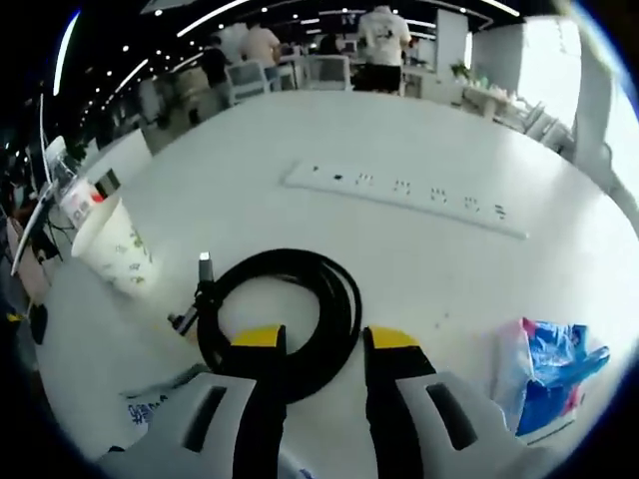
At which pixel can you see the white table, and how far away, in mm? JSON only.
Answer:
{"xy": [261, 160], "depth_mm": 277}

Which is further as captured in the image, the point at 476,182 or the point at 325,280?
the point at 476,182

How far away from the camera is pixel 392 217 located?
18.5 cm

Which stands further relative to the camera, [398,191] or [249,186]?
[249,186]

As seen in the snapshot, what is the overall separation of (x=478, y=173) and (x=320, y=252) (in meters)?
0.258

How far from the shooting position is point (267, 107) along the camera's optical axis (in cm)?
51.3

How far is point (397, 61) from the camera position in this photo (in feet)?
5.121

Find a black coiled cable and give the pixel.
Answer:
(263, 291)

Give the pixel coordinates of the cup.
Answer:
(114, 248)

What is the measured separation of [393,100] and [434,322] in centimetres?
62.8

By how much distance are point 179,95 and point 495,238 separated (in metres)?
5.101

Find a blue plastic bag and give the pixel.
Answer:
(549, 370)

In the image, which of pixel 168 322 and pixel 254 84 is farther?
pixel 254 84

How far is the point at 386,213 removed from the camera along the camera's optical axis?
0.619ft

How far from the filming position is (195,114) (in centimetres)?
326.5

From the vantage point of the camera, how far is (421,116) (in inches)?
15.98

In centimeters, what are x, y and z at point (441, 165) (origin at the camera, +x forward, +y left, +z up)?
(24.7, -16.1, 9.7)

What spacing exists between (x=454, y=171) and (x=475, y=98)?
140.70 inches

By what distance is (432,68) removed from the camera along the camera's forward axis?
3.129m

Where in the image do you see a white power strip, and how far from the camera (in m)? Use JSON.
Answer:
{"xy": [408, 189], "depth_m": 0.212}

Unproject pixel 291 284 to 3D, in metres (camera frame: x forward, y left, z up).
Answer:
(0.146, 0.023, -0.035)

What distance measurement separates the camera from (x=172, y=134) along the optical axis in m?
3.138
